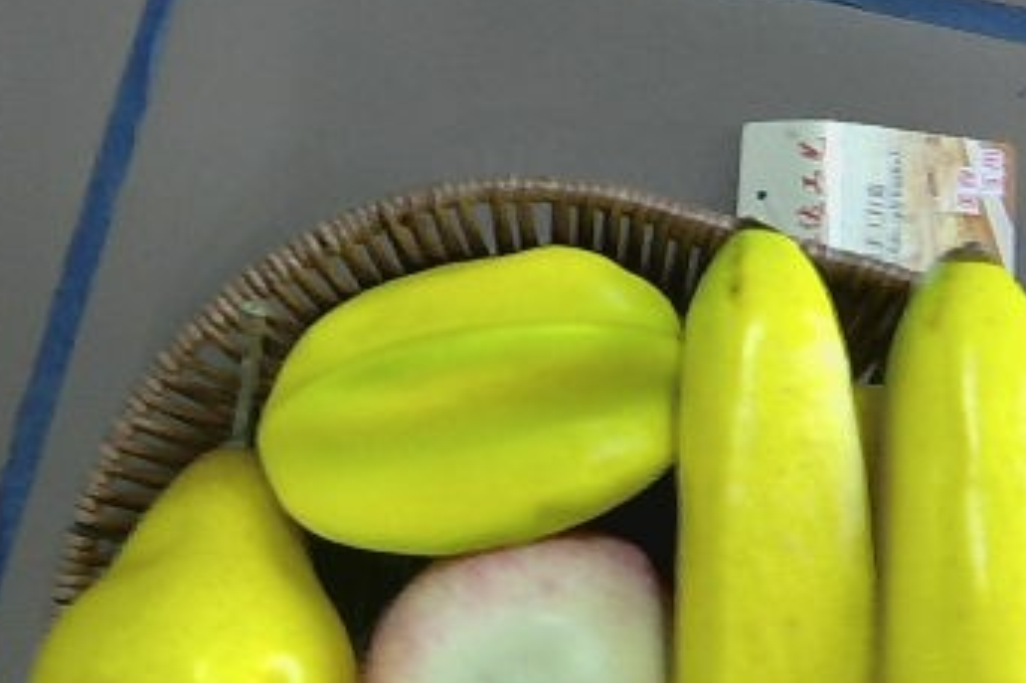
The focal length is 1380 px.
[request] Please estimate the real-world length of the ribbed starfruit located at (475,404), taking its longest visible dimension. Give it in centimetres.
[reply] approximately 9.8 cm
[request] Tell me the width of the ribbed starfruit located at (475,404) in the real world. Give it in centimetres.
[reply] approximately 6.4 cm
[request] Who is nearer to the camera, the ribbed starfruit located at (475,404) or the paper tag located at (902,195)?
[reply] the ribbed starfruit
